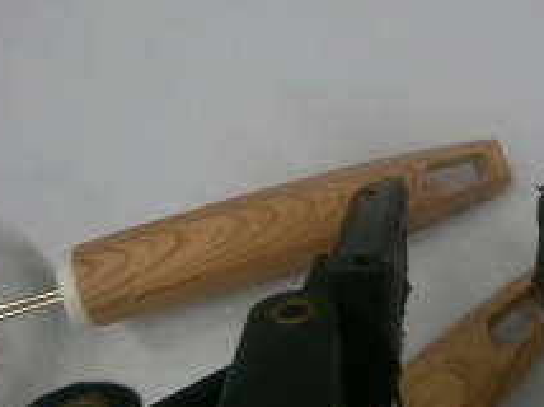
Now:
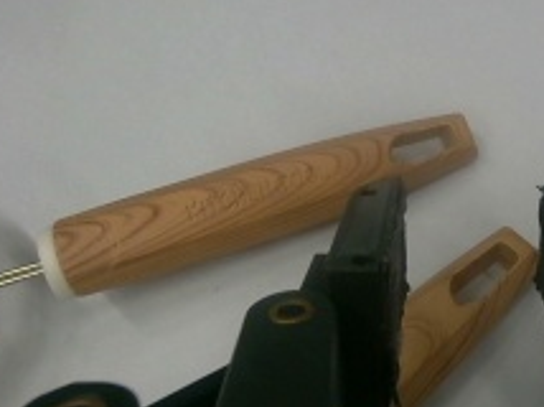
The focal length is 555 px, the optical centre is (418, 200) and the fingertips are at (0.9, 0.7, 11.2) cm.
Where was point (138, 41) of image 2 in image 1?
[155, 48]
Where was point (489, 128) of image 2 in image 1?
[520, 152]
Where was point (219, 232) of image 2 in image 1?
[247, 263]
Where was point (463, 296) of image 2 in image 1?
[499, 336]
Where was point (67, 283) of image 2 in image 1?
[86, 313]
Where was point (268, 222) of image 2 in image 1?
[297, 253]
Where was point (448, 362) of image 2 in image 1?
[486, 406]
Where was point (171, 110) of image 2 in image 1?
[192, 124]
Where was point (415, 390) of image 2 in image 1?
out of view
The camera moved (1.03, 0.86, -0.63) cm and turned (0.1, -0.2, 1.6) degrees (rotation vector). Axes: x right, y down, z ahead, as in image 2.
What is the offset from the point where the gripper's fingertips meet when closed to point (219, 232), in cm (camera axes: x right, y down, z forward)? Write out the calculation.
In image 1: (247, 263)
Lens distortion: small
Corrected for the turn = (247, 263) rotated by (-0.1, 0.2, -1.6) degrees = (251, 269)
Disparity in y = 269 - 232 = 37 px
Pixels from centre = 269 - 200 = 69 px
Depth = (focal length * move down - pixels from centre * move ahead) / disparity = (555 * 0.86 - 69 * (-0.63)) / 37 = (477.3 - (-43.47)) / 37 = 520.77 / 37 = 14.1 cm
Right of the camera = (x - centre x) * depth / focal length = (219 - 418) * 14.1 / 555 = -5.1 cm
Down from the camera = (y - centre y) * depth / focal length = (232 - 200) * 14.1 / 555 = 0.8 cm
From the fingertips = (right, down, depth) - fingertips = (-5.1, 0.8, 14.1) - (0.9, 0.7, 11.2) = (-6.0, 0.1, 2.9) cm
Between the fingers? no
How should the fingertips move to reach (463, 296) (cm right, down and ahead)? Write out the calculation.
In image 1: (499, 336)
Lens distortion: small
Corrected for the turn = (499, 336) rotated by (-0.1, 0.2, -1.6) degrees = (505, 335)
Disparity in x = 505 - 463 = 42 px
Pixels from centre = 505 - 418 = 87 px
Depth = (focal length * move right - pixels from centre * move ahead) / disparity = (555 * 1.03 - 87 * (-0.63)) / 42 = (571.65 - (-54.81)) / 42 = 626.46 / 42 = 14.9 cm
Right of the camera = (x - centre x) * depth / focal length = (463 - 418) * 14.9 / 555 = 1.2 cm
Down from the camera = (y - centre y) * depth / focal length = (296 - 200) * 14.9 / 555 = 2.6 cm
From the fingertips = (right, down, depth) - fingertips = (1.2, 2.6, 14.9) - (0.9, 0.7, 11.2) = (0.3, 1.9, 3.7) cm
Between the fingers? no
